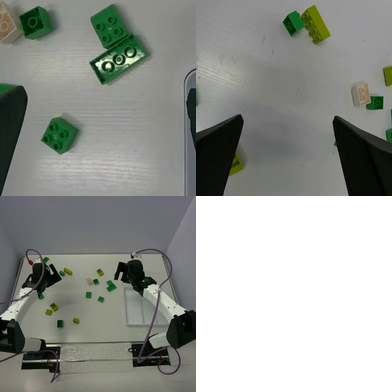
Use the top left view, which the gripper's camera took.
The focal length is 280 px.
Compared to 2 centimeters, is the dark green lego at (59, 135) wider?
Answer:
yes
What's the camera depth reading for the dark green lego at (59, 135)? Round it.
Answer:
33 centimeters
